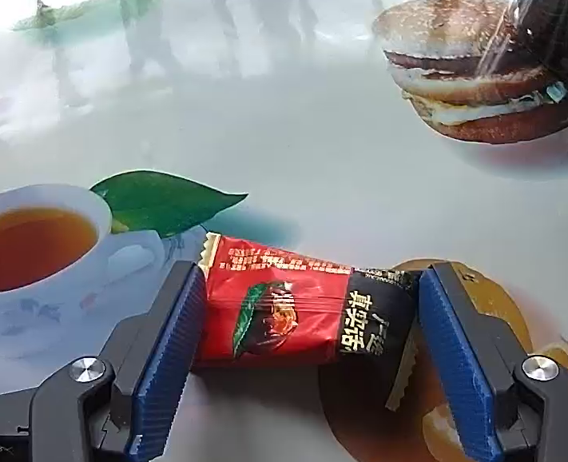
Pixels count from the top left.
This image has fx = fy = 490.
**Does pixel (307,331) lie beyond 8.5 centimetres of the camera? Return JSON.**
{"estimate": true}

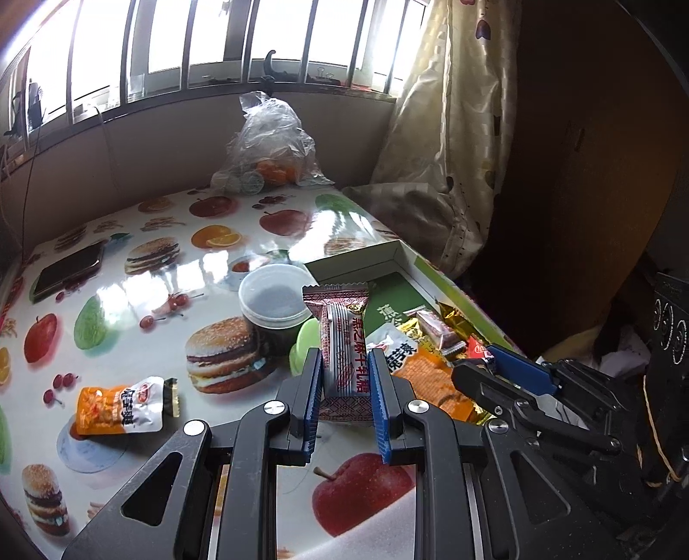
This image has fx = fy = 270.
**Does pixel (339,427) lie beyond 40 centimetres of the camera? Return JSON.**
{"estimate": false}

